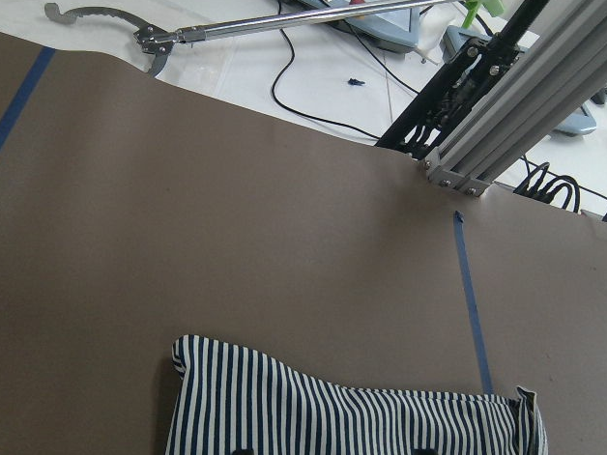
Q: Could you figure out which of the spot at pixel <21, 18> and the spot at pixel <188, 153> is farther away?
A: The spot at pixel <21, 18>, it's more distant.
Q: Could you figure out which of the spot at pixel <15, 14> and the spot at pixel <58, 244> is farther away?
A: The spot at pixel <15, 14>, it's more distant.
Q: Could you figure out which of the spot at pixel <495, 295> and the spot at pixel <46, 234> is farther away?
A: The spot at pixel <495, 295>, it's more distant.
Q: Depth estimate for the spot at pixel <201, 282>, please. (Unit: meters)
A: The camera is 0.321m from the spot at pixel <201, 282>.
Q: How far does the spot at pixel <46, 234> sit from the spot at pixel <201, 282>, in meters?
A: That's roughly 0.106m.
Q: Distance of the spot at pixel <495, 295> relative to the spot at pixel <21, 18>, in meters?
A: Best guess: 0.601m.
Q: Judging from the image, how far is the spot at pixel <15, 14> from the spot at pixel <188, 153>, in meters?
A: Around 0.335m, point to point.
